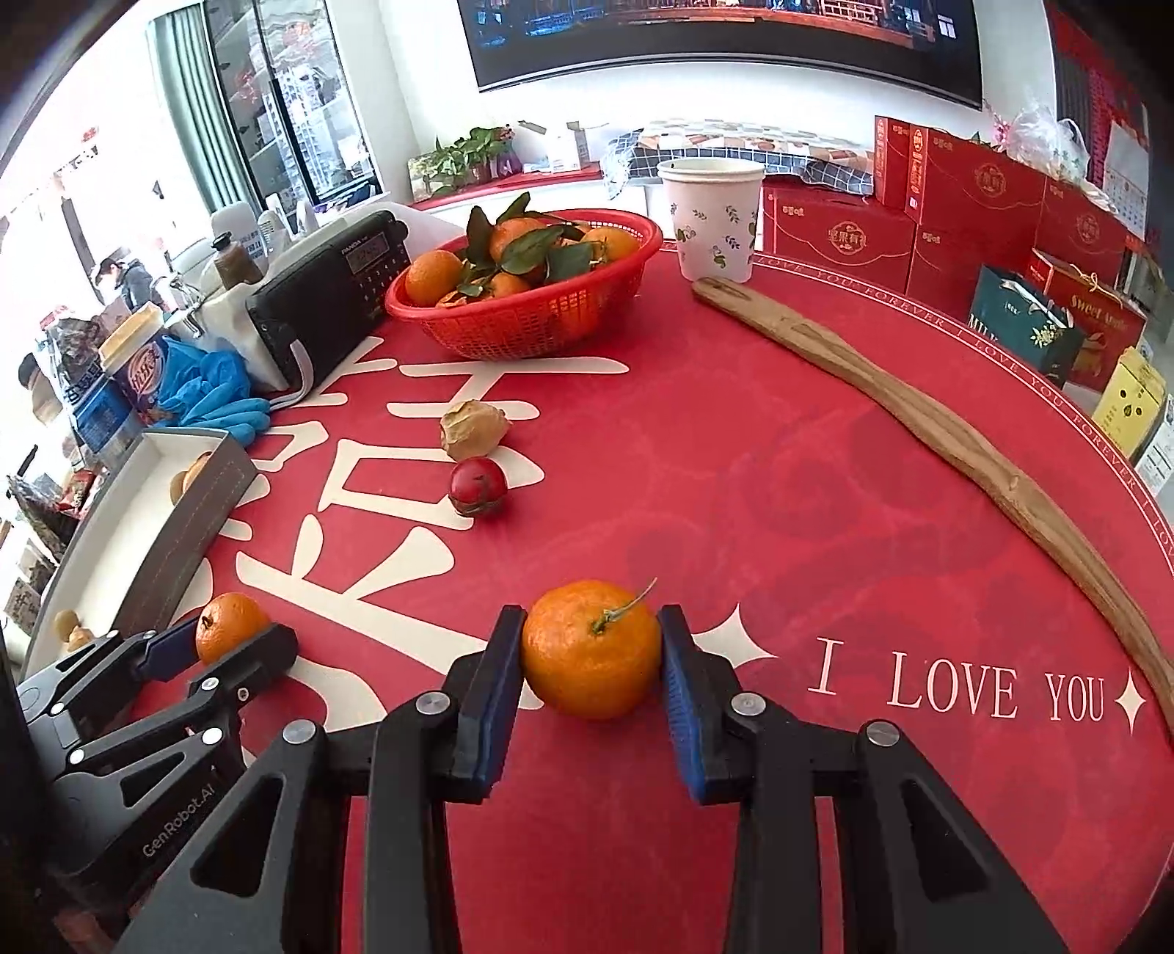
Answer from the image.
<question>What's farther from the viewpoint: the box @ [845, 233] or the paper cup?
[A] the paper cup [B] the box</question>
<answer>B</answer>
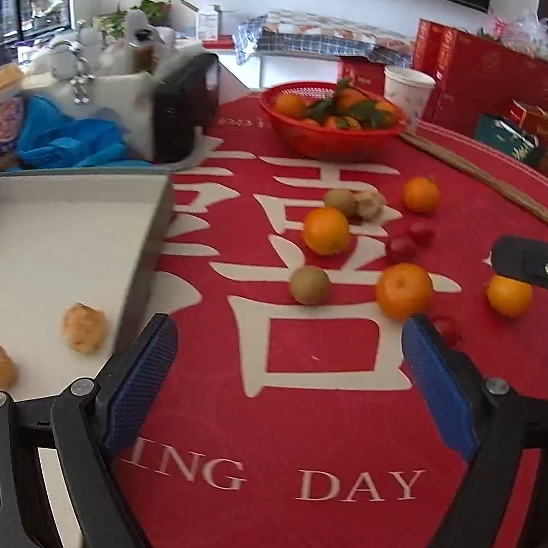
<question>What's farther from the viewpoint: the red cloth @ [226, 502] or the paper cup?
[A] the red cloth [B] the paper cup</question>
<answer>B</answer>
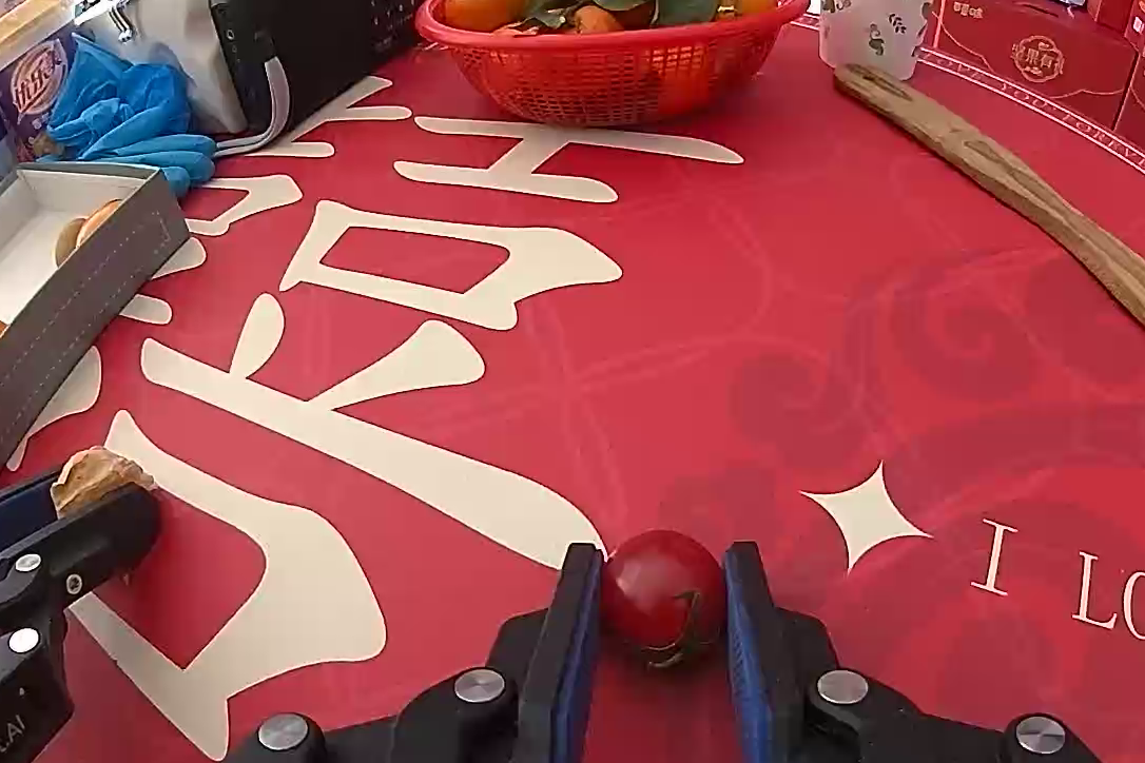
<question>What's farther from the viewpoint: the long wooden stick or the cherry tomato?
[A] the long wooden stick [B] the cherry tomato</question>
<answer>A</answer>
